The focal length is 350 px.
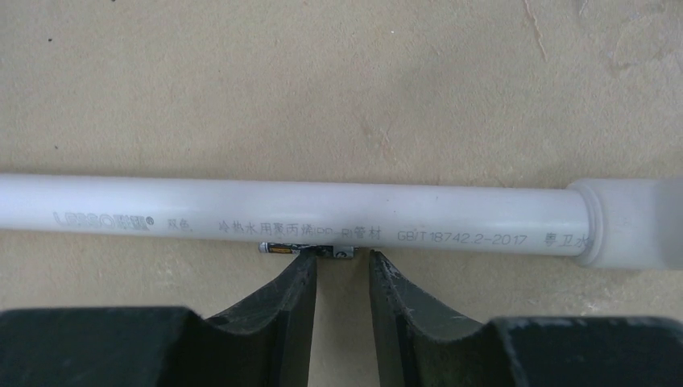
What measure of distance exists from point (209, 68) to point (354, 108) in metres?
0.08

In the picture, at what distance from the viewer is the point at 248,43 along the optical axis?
17.3 centimetres

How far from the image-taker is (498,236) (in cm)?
12.3

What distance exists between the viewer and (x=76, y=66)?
0.18m

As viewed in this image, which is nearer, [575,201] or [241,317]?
[241,317]

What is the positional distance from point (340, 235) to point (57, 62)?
18.2cm

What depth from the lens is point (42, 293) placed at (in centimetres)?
16.8

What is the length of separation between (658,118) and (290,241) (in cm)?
16.5

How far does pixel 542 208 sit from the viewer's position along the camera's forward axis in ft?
0.40

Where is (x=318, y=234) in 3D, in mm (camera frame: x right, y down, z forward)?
(-11, 13, 130)

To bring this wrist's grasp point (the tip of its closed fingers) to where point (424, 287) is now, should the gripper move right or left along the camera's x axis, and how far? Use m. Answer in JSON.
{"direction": "right", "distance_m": 0.035}

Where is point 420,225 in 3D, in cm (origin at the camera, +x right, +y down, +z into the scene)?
(2.6, 1.0, 12.5)

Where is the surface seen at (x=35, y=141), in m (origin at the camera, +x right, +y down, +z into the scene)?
(-0.162, -0.029, 0.179)

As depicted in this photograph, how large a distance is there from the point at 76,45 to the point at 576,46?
0.816 ft

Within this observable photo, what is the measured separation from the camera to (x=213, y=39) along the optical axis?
0.17m

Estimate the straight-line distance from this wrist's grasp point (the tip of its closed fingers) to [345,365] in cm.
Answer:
4.6

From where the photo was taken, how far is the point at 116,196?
0.14 metres

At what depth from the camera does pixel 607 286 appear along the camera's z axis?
5.63 inches

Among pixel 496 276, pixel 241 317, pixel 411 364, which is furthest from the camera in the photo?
pixel 496 276

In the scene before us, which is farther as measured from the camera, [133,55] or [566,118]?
[133,55]

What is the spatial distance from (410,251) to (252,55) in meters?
0.12

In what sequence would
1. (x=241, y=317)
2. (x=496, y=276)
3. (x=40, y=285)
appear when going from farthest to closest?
(x=40, y=285), (x=496, y=276), (x=241, y=317)

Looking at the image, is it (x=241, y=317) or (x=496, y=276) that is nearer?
(x=241, y=317)

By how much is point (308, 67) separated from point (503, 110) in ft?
0.30

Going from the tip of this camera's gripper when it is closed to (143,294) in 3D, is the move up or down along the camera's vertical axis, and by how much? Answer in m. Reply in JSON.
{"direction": "down", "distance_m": 0.019}

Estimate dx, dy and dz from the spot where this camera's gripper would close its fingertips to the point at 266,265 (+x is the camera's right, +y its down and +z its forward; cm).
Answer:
(-3.5, 0.4, 1.0)

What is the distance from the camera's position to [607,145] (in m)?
0.15
